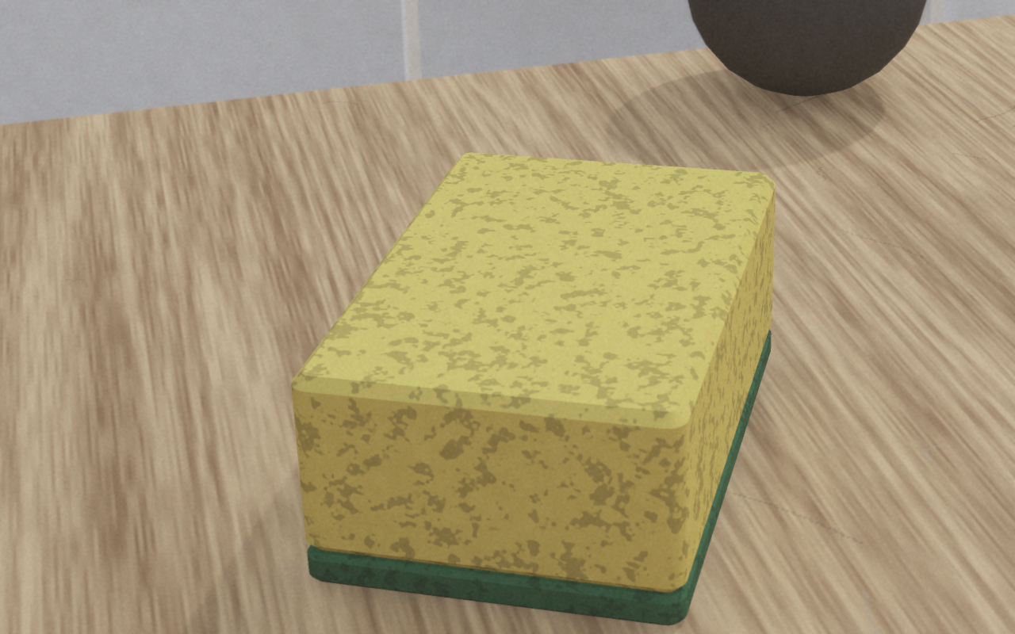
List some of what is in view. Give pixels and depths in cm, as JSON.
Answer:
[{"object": "sponge", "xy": [542, 387], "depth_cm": 32.3}]

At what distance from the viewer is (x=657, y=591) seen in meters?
0.330

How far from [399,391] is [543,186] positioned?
0.281ft

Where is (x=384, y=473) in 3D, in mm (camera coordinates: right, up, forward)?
(-21, -26, 332)

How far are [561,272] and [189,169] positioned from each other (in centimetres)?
18.6

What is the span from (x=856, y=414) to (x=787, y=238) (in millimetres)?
84

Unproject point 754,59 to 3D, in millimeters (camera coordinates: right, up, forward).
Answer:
(66, 69, 528)

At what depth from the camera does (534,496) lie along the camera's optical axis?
12.83 inches

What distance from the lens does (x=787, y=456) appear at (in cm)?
37.9

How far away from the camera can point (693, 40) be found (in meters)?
2.860

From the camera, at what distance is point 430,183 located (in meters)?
0.505

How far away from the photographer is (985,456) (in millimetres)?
377

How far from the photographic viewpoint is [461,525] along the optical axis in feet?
1.090

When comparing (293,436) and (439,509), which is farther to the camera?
(293,436)

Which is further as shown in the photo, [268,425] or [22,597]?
[268,425]

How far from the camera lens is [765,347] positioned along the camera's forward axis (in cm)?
40.8

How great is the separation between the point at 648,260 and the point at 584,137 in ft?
0.556
